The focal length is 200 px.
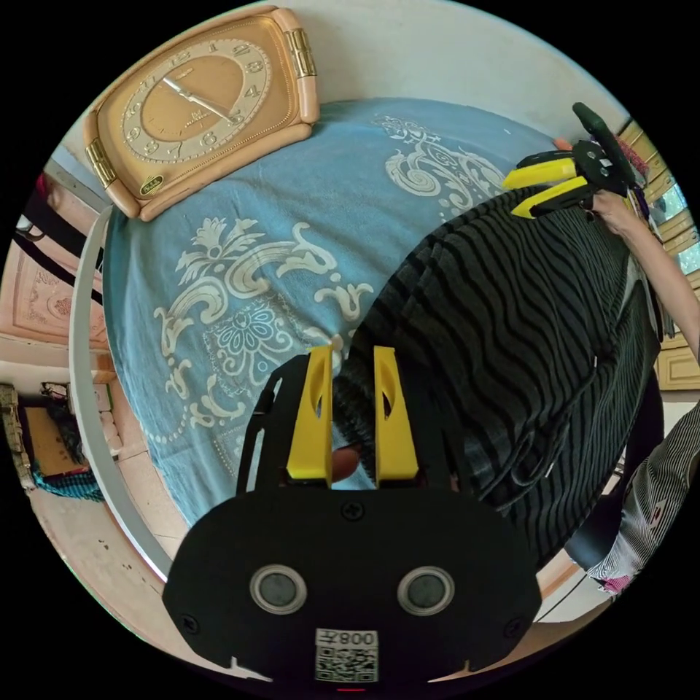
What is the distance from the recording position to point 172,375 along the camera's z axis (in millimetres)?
220

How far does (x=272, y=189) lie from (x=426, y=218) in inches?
9.35

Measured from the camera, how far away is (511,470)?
184mm

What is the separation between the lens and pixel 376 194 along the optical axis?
0.802 ft

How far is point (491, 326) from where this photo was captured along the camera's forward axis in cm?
20.5

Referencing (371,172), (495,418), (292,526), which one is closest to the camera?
(292,526)

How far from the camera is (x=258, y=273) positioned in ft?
0.769

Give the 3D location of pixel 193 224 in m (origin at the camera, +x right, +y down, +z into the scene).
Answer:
(-0.266, -0.221, 0.237)

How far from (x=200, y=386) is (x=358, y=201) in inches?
13.03

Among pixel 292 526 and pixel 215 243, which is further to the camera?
pixel 215 243

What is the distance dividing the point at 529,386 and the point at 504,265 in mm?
153

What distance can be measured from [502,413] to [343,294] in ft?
0.742

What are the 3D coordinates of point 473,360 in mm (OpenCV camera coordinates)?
(132, 4, 201)

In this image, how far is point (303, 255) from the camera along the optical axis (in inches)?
9.29

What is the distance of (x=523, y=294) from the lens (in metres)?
0.216

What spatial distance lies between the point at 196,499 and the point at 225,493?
0.069 metres

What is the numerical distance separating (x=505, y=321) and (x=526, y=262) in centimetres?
11.7

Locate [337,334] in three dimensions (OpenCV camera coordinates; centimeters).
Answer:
(-1.6, -2.5, 23.1)

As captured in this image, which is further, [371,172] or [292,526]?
[371,172]

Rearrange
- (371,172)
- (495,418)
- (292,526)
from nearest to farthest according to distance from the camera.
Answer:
(292,526), (495,418), (371,172)

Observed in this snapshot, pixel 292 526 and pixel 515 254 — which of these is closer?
pixel 292 526

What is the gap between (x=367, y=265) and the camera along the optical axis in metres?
0.235

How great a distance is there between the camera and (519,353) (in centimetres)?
20.0
